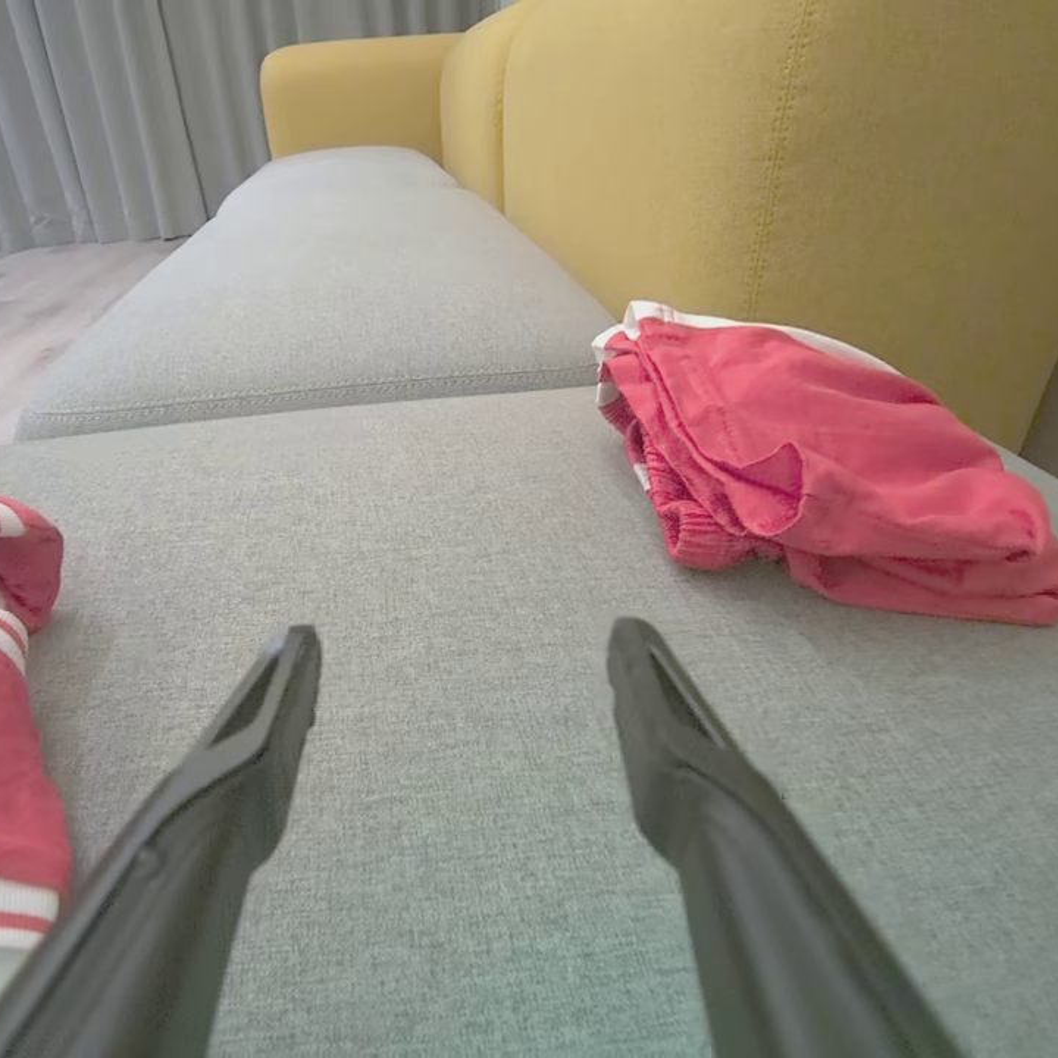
Input: Which of the yellow backrest @ column 835, row 166 and the garment @ column 808, row 460 is the camera farther from?
Output: The yellow backrest.
Input: What is the length of the garment @ column 808, row 460 at its widest or tallest, whichever is longer?
Output: 17.3 cm.
Input: The garment @ column 808, row 460 to the yellow backrest @ column 835, row 166, how far?
Output: 39.8 cm.
